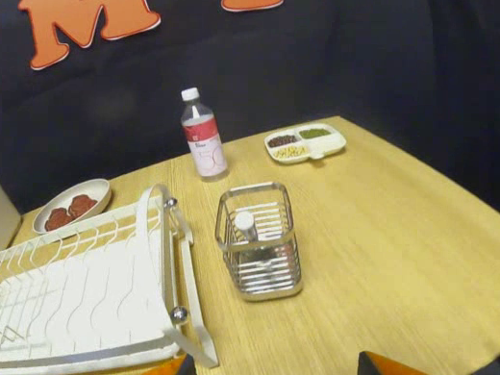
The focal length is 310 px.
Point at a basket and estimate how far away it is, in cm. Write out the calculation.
Location: (261, 255)
Opposite edges: (220, 248), (295, 236)
Span in the image = sqrt((295 - 220)^2 + (248 - 236)^2) = 76 px
True span ≈ 6.8 cm
Depth = focal length * true span / span in the image = 310 * 6.8 / 76 = 27.7 cm
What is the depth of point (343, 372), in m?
0.23
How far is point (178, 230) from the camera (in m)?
0.42
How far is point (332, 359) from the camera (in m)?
0.24
